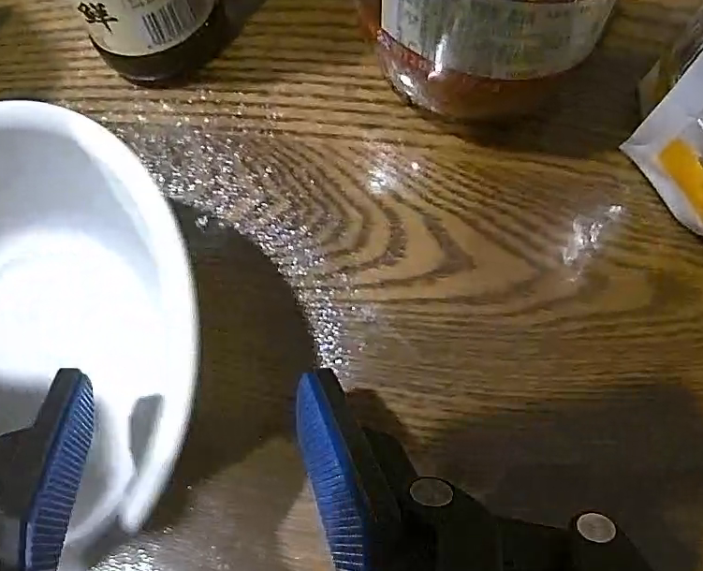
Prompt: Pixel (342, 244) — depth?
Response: approximately 6.1 inches

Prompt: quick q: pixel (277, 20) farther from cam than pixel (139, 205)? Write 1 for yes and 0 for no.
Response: 1

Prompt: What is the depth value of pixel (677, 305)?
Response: approximately 6.0 inches

